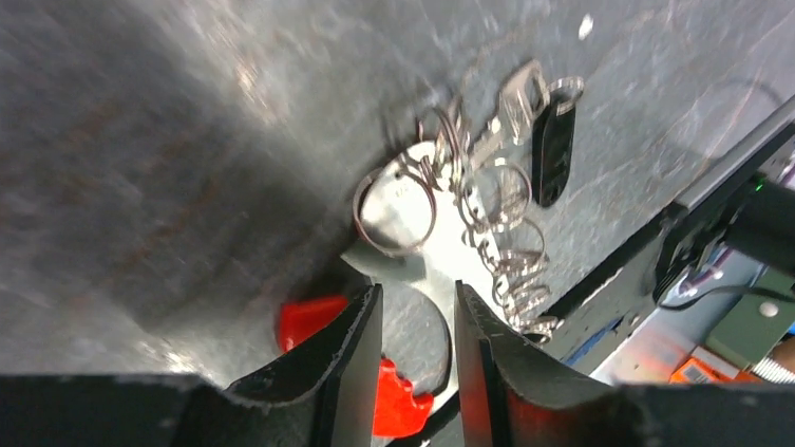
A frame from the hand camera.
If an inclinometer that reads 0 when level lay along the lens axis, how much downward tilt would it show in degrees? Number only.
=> 42
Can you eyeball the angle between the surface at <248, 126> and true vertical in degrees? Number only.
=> 90
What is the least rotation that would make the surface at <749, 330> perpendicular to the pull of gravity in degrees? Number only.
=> 90
